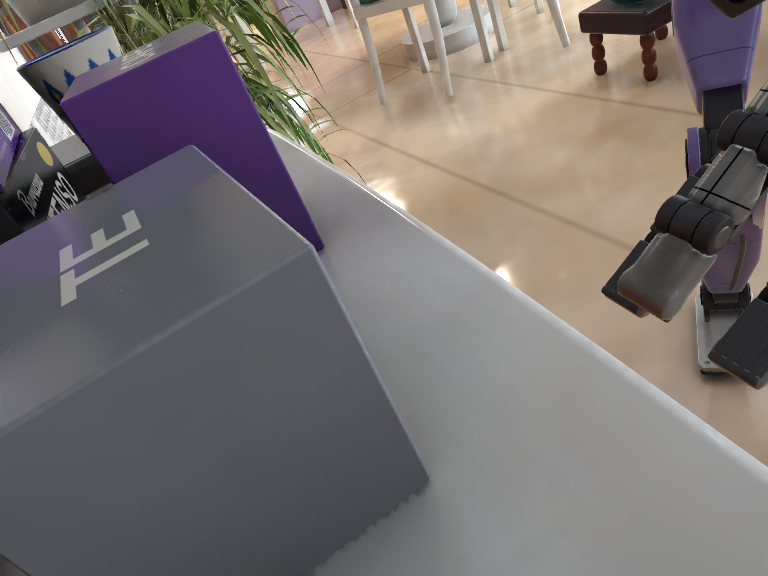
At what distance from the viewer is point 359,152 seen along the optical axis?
252.8 cm

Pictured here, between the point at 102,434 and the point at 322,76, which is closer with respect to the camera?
the point at 102,434

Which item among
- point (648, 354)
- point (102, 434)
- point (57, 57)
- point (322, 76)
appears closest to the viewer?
point (102, 434)

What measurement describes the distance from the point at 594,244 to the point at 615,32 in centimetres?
102.9

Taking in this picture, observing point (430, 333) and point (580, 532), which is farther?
point (430, 333)

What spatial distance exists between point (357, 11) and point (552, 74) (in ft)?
3.042

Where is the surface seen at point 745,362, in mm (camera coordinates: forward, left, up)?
(225, -139, -29)

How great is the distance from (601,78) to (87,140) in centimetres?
238.6

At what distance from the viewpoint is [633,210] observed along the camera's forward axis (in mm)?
1506

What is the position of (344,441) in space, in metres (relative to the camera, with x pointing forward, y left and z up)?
(0.103, 0.007, -0.027)

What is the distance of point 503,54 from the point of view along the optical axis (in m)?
2.886

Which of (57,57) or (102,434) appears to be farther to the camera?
(57,57)

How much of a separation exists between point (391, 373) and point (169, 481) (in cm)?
6.9

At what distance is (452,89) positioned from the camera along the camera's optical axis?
274.5 cm

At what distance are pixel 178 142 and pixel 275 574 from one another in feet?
0.423

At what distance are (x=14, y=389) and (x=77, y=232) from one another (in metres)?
0.058

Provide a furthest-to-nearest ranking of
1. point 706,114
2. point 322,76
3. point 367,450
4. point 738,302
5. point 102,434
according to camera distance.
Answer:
point 322,76, point 738,302, point 706,114, point 367,450, point 102,434

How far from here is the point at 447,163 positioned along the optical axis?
2.126 meters

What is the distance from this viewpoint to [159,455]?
0.285 ft

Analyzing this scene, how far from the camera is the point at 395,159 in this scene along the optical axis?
2326 mm

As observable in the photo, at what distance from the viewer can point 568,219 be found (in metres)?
1.577

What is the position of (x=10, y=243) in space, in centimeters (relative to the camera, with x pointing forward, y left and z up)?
(14.3, 9.2, 1.1)

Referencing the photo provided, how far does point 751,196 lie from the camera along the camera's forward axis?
0.664 ft
